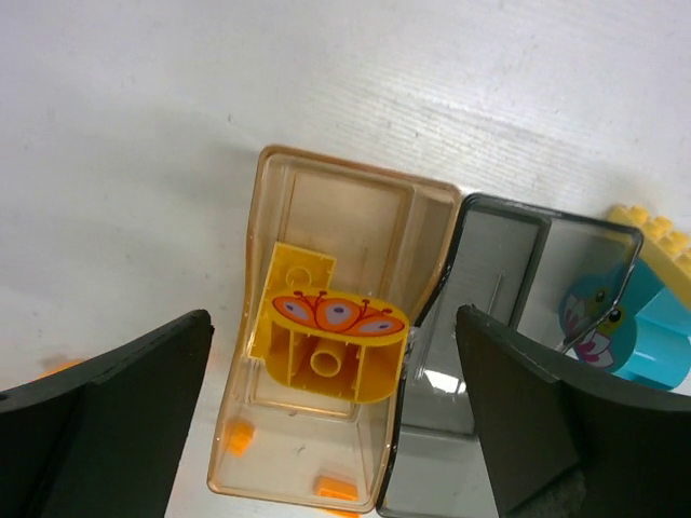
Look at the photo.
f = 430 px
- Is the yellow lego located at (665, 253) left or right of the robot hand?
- right
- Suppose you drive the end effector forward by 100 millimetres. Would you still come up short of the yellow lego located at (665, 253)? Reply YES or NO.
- NO
